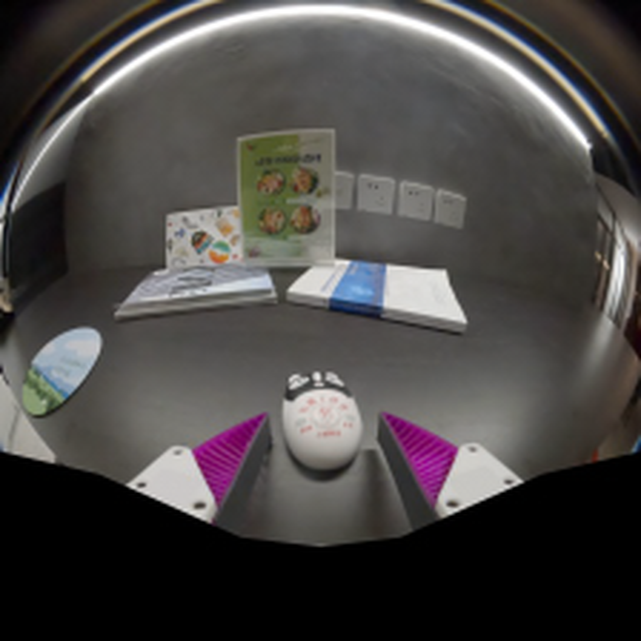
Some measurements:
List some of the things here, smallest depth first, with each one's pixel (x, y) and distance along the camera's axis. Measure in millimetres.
- white computer mouse: [321, 419]; 159 mm
- white book with blue band: [422, 296]; 422 mm
- gray magazine: [204, 287]; 430 mm
- green menu sign: [284, 178]; 461 mm
- white wall socket: [344, 184]; 529 mm
- white wall socket: [376, 193]; 535 mm
- white wall socket: [450, 207]; 538 mm
- white wall socket: [416, 201]; 539 mm
- white patterned card: [213, 236]; 554 mm

